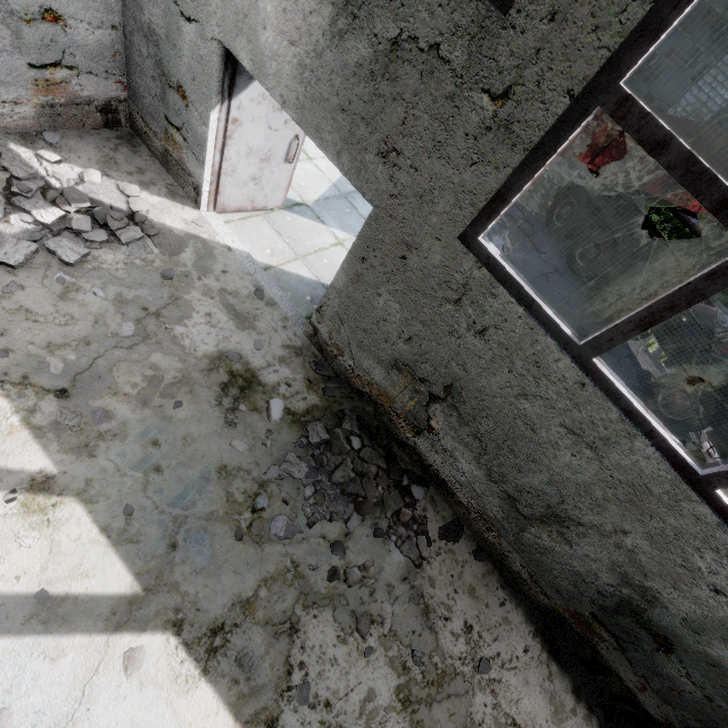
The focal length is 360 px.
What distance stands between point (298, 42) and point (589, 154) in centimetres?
978

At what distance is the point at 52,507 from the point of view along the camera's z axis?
3.11 metres

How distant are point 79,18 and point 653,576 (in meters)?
8.48

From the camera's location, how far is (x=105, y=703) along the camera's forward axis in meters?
2.72

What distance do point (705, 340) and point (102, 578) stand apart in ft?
36.5

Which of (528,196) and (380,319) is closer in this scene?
(380,319)

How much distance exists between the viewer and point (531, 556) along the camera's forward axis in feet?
13.9

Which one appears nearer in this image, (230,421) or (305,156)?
(230,421)

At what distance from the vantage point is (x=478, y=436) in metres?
3.91

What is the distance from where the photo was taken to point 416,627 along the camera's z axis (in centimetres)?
393

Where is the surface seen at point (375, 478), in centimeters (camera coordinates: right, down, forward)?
(14, 136, 432)

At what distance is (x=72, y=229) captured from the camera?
4.34 metres

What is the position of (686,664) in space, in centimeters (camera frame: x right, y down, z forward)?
(314, 293, 354)

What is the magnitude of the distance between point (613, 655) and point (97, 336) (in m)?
6.75

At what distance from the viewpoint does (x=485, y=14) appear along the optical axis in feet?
7.43

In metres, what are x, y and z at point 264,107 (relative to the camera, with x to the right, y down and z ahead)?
(-1.24, -3.18, 4.52)

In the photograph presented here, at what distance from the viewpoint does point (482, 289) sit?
3107mm

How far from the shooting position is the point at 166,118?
4.86 metres

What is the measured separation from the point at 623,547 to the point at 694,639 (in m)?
1.05

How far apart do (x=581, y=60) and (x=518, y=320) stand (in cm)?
167

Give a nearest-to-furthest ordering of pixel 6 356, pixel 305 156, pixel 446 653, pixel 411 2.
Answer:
pixel 411 2
pixel 6 356
pixel 446 653
pixel 305 156

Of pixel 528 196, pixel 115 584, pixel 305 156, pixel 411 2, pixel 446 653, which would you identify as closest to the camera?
pixel 411 2
